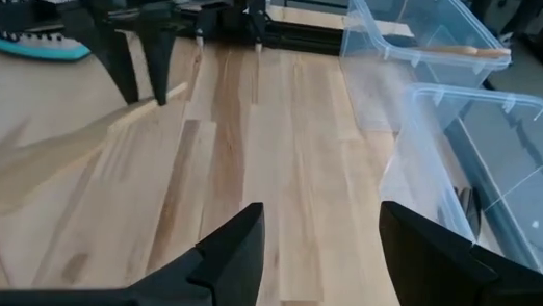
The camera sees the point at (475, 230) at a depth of 40.9 cm.
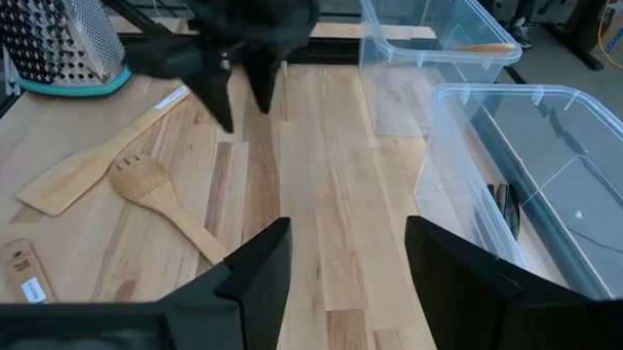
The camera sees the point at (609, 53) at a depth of 266.0 cm.
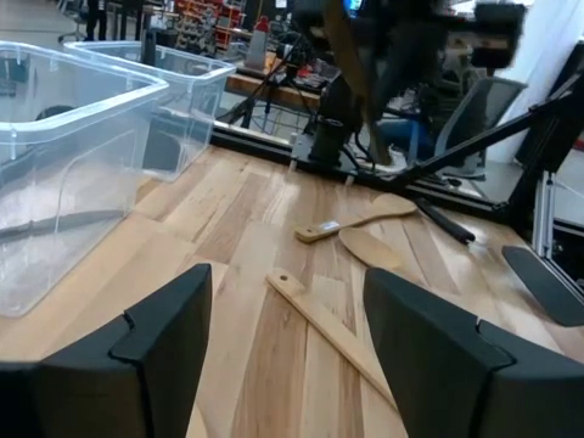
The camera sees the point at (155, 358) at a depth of 6.1 cm.
